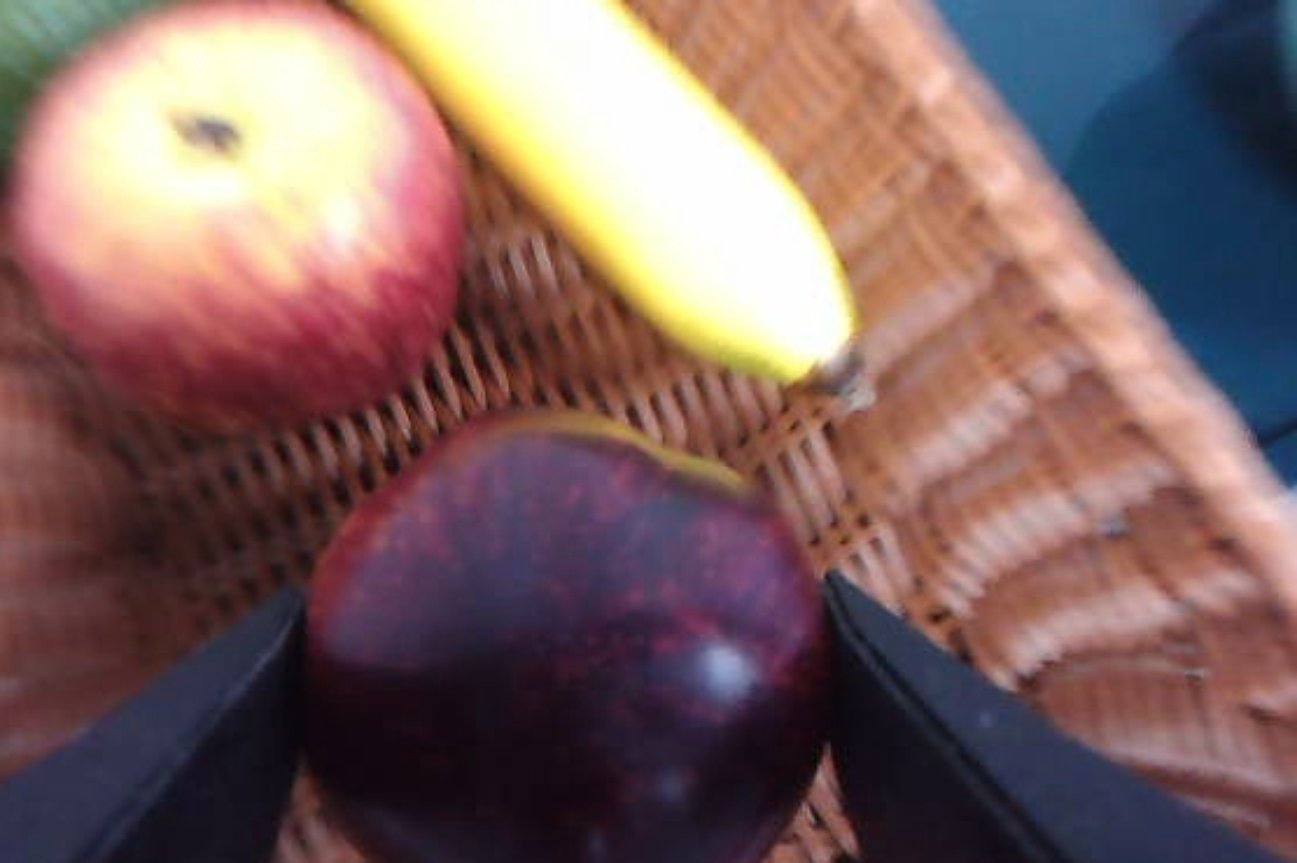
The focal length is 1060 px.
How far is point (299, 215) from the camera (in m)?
0.155
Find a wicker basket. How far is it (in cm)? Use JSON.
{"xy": [971, 381], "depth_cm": 18.1}
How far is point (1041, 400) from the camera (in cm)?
17.1
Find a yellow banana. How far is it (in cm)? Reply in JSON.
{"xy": [551, 101], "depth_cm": 19.3}
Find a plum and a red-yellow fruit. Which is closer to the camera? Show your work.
Plum: pixel (563, 670), depth ≈ 9.3 cm
Red-yellow fruit: pixel (236, 204), depth ≈ 15.3 cm
Compare the depths: 9.3 < 15.3
Answer: plum
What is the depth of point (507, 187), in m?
0.226
